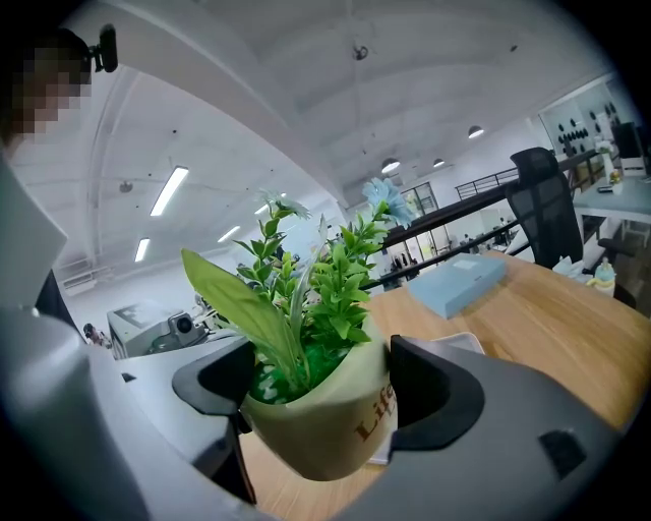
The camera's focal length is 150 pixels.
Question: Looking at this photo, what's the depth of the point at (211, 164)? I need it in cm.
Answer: 252.4 cm

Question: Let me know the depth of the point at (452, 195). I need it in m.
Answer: 5.588 m

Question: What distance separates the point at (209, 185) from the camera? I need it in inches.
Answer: 123.3 in

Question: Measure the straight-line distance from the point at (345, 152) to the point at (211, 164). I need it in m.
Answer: 3.688 m

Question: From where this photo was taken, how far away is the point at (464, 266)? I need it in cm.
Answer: 46.3 cm

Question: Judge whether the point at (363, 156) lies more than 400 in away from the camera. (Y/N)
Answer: N

